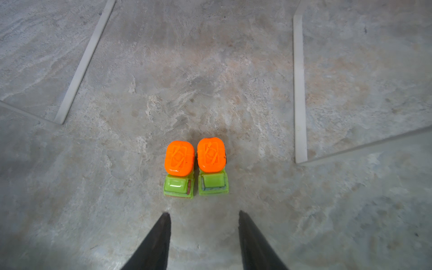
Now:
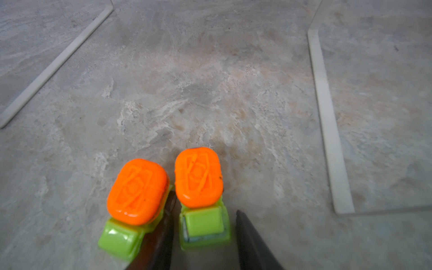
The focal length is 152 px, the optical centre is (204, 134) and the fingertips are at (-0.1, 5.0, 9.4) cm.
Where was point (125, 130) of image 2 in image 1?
[153, 119]
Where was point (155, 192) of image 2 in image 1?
[191, 157]
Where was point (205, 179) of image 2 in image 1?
[216, 157]
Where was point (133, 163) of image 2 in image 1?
[174, 144]
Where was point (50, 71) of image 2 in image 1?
[80, 73]
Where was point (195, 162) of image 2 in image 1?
[210, 147]
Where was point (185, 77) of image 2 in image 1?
[191, 70]
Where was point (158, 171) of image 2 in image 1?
[190, 146]
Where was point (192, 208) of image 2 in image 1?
[207, 172]
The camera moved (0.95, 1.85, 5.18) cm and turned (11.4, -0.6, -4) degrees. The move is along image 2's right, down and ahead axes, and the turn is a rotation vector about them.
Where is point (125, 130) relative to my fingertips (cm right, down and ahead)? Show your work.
Same point in image 1: (153, 119)
Lens distortion: small
Without the rotation = (153, 119) rotated by (-11.4, 0.6, 4) degrees = (155, 146)
Shift in x = 155 - 125 = 30 px
Pixels from centre = 155 - 204 = -49 px
Depth = (focal length * move right - pixels from centre * move ahead) / shift = (152 * 0.95 - (-49) * 5.18) / 30 = (144.4 - (-253.82)) / 30 = 398.22 / 30 = 13.3 cm
Right of the camera = (x - centre x) * depth / focal length = (125 - 204) * 13.3 / 152 = -6.9 cm
Down from the camera = (y - centre y) * depth / focal length = (130 - 134) * 13.3 / 152 = -0.4 cm
From the fingertips = (right, down, depth) - fingertips = (-6.9, -0.4, 13.3) - (-0.1, 5.0, 9.4) = (-6.8, -5.4, 3.9) cm
Between the fingers? no
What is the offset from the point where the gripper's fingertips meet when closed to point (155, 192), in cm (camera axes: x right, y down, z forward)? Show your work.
Same point in image 1: (191, 157)
Lens distortion: small
Without the rotation = (191, 157) rotated by (-11.4, 0.6, 4) degrees = (189, 188)
Shift in x = 189 - 155 = 34 px
Pixels from centre = 189 - 204 = -15 px
Depth = (focal length * move right - pixels from centre * move ahead) / shift = (152 * 0.95 - (-15) * 5.18) / 34 = (144.4 - (-77.7)) / 34 = 222.1 / 34 = 6.5 cm
Right of the camera: about -2.1 cm
Down from the camera: about 2.3 cm
From the fingertips = (right, down, depth) - fingertips = (-2.1, 2.3, 6.5) - (-0.1, 5.0, 9.4) = (-2.0, -2.7, -2.9) cm
Between the fingers? no
